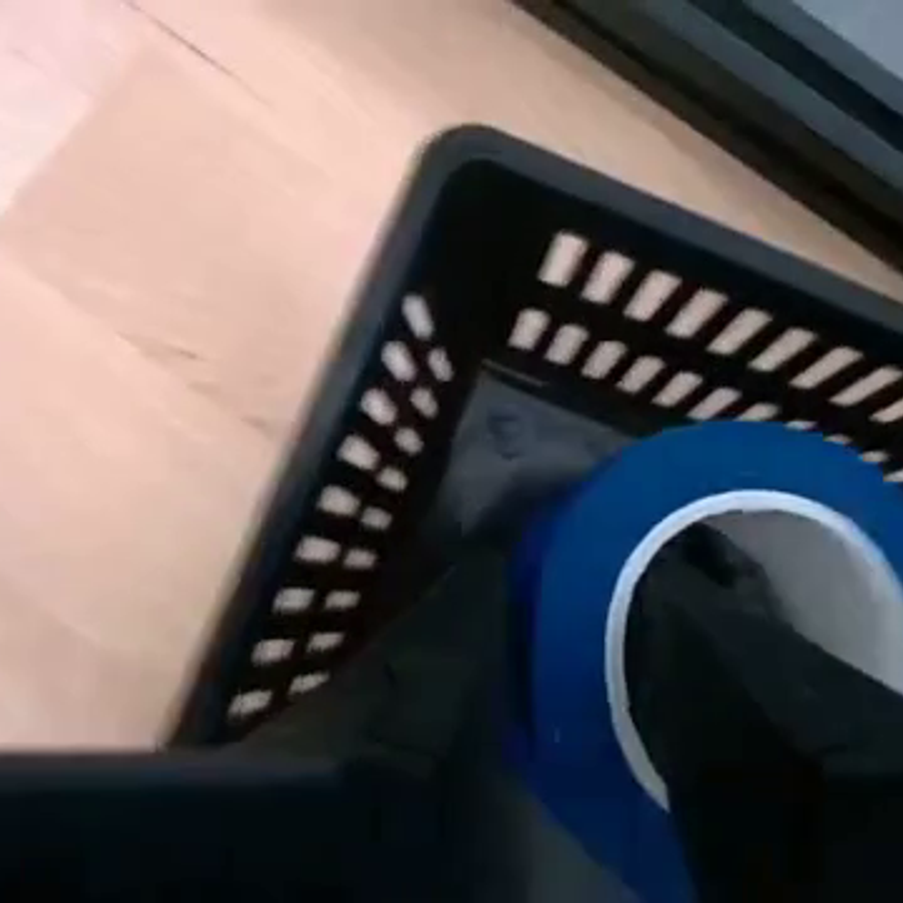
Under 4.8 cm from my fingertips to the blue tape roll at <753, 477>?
Yes

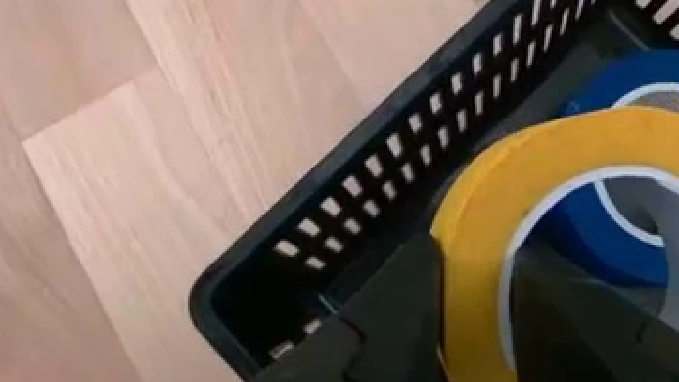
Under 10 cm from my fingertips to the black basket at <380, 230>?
Yes

